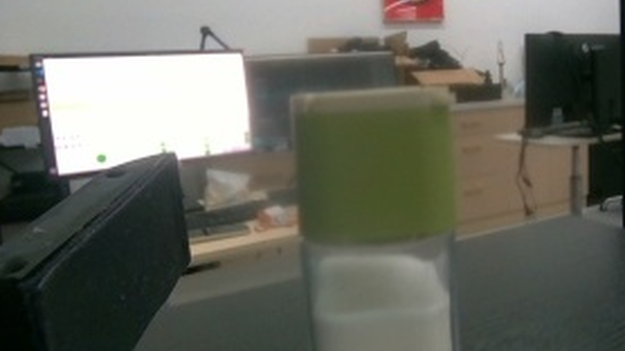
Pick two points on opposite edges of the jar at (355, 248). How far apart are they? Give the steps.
Actual size ≈ 5.5 cm
Edge pixels: (301, 250), (450, 245)
Size in pixels = √((450 − 301)² + (250 − 245)²) = 149 px
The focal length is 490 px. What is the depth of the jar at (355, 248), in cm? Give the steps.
Distance from the camera = focal length × actual size ÷ size in pixels = 490 × 5.5 ÷ 149 = 18.1 cm
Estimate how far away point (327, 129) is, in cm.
16.8
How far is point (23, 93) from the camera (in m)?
2.445
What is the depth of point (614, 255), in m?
0.342
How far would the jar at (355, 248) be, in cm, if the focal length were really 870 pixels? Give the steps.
Distance from the camera = focal length × actual size ÷ size in pixels = 870 × 5.5 ÷ 149 = 32.1 cm
